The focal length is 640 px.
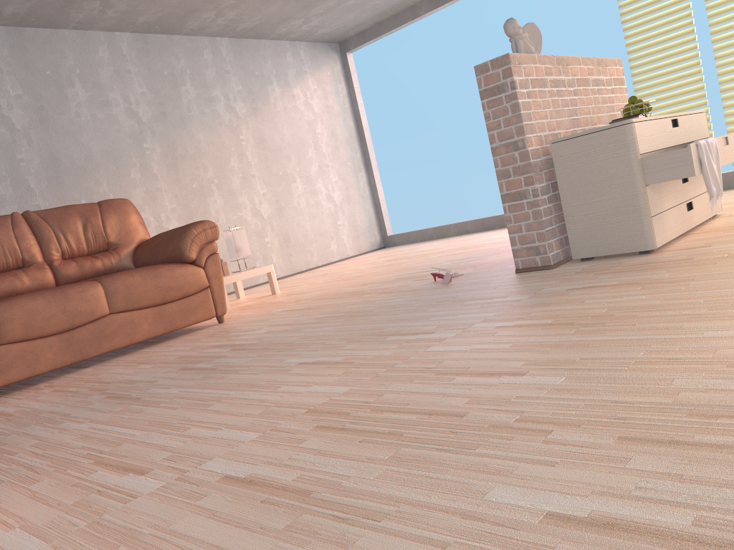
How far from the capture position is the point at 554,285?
8.74 feet

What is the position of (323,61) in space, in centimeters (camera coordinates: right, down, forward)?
(-50, -244, 727)

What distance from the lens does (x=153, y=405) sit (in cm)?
215

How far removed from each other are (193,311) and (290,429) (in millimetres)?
2431

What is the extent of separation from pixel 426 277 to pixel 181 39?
3678 millimetres

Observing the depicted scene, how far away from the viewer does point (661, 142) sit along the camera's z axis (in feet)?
10.1

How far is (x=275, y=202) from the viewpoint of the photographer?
657cm

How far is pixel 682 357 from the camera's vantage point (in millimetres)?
1424

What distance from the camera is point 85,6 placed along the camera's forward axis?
15.9 feet

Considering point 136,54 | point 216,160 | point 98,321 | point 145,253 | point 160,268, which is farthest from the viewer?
point 216,160

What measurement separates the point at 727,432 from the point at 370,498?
59cm

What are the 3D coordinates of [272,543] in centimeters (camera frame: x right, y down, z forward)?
(-15, 42, 100)

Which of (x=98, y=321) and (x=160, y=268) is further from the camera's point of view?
(x=160, y=268)

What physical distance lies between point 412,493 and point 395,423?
361mm

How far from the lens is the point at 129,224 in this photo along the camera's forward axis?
434cm

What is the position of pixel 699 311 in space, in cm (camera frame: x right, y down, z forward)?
(92, 10, 176)

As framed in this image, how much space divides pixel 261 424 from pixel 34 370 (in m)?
2.05

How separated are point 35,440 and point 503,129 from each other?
94.1 inches

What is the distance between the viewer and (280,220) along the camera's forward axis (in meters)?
6.60

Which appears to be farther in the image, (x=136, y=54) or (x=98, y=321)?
(x=136, y=54)

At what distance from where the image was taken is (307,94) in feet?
23.1

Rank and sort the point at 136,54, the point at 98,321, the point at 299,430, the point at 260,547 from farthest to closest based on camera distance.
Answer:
1. the point at 136,54
2. the point at 98,321
3. the point at 299,430
4. the point at 260,547

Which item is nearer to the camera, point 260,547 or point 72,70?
point 260,547
